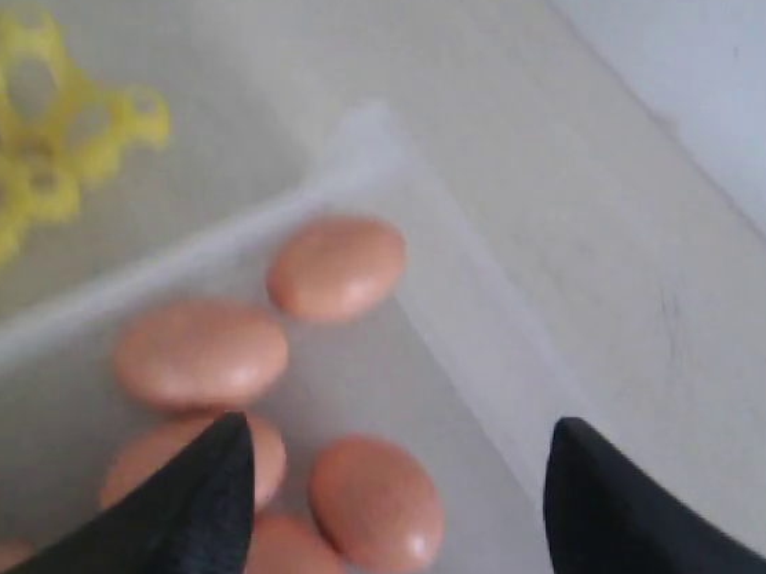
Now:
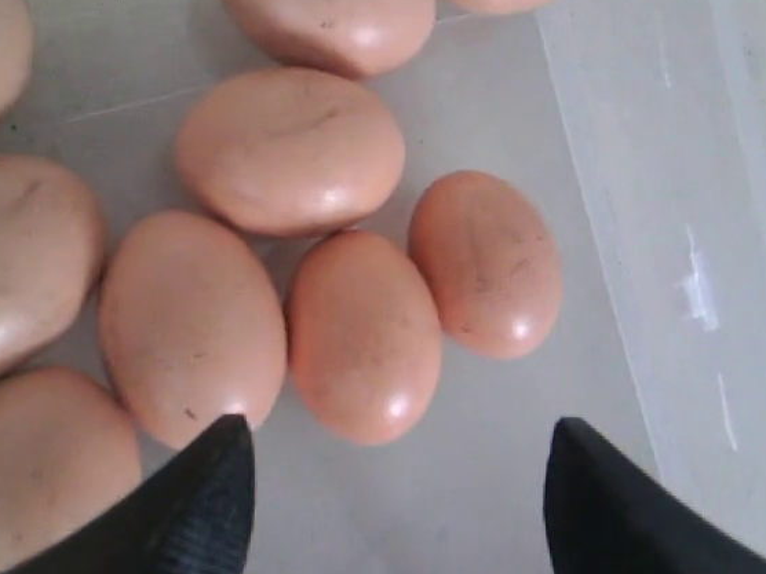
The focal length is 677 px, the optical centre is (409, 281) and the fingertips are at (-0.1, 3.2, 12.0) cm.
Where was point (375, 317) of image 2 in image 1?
out of view
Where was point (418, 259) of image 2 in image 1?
[319, 519]
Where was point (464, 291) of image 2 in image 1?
[360, 536]
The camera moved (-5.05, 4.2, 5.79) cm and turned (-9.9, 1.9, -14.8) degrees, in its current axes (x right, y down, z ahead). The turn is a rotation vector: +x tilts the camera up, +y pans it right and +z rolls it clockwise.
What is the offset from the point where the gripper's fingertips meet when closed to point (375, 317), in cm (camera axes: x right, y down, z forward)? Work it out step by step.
In image 1: out of view, so can't triangulate
Depth ≈ 18.0 cm
Right of the camera = (x − centre x) × depth / focal length = (375 − 409) × 18.0 / 677 = -0.9 cm
Down from the camera = (y − centre y) × depth / focal length = (317 − 281) × 18.0 / 677 = 1.0 cm
From the fingertips = (right, down, depth) − fingertips = (-0.9, 1.0, 18.0) − (-0.1, 3.2, 12.0) = (-0.8, -2.2, 6.0) cm
Would the fingertips close on that exact spot? no
